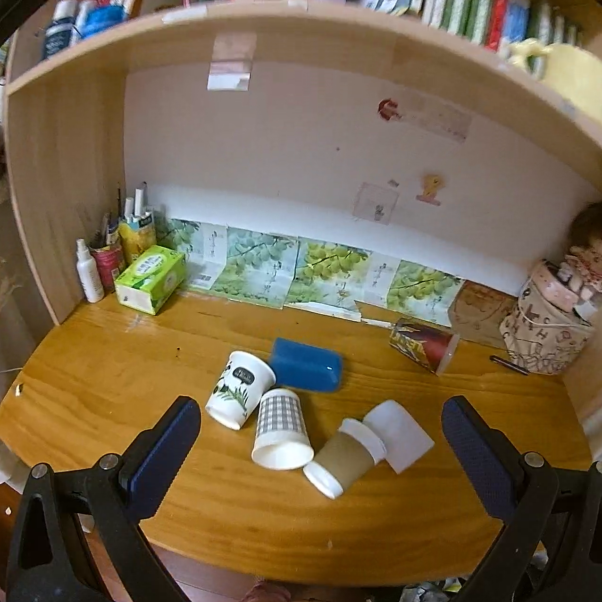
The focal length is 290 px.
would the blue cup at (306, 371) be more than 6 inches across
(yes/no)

No.

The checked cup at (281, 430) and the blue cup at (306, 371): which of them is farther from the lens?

The blue cup.

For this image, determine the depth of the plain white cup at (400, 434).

Around 13.1 inches.

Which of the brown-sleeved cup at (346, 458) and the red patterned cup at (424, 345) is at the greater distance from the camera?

The red patterned cup.

